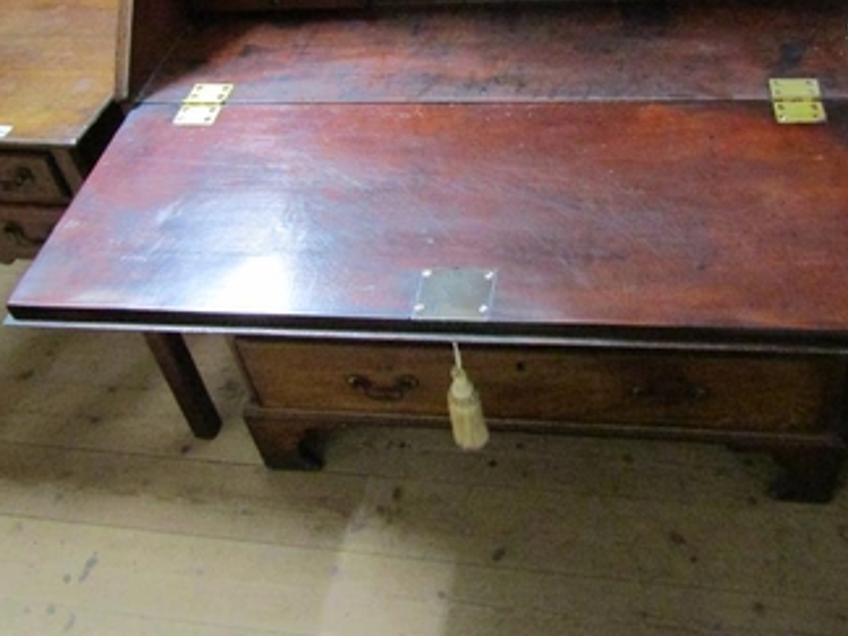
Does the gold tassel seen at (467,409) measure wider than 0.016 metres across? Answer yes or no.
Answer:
Yes
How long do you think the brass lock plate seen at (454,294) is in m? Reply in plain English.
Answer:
The real-world length of the brass lock plate seen at (454,294) comes to approximately 0.09 metres.
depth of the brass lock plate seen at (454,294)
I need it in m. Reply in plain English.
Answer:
The brass lock plate seen at (454,294) lies at roughly 1.17 metres from the camera.
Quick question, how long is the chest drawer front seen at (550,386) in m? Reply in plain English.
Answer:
From one end to the other, the chest drawer front seen at (550,386) is roughly 0.75 metres.
